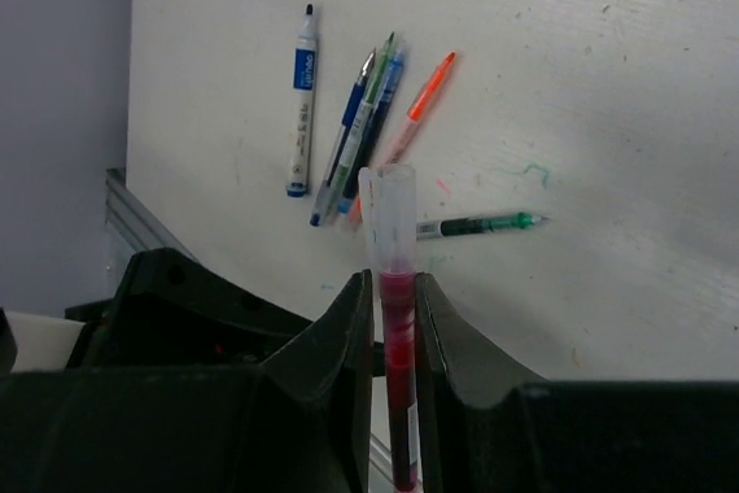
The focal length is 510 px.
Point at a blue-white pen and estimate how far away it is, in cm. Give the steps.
Pixel: (306, 44)
Edges: (296, 197), (309, 4)
Span in the image = √((309 - 296)² + (197 - 4)²) = 193 px
Real span ≈ 13.8 cm
Distance = focal length · real span / span in the image = 510 · 13.8 / 193 = 36.5 cm
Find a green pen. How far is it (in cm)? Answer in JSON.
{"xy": [516, 219], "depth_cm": 26.5}
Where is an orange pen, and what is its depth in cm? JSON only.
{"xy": [431, 90], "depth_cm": 29.1}
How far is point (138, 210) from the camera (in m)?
0.620
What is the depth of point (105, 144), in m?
0.659
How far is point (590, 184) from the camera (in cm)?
24.0
